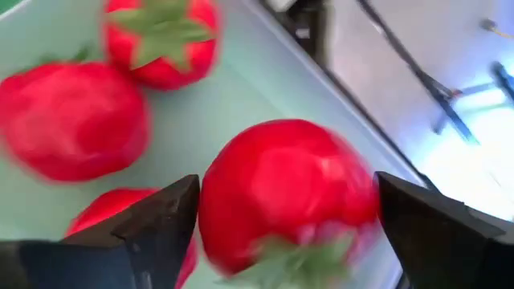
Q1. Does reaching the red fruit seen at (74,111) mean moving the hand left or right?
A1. left

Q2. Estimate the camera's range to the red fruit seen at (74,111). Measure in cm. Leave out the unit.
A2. 11.4

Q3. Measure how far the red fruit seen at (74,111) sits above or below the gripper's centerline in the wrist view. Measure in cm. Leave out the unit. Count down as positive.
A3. -2.9

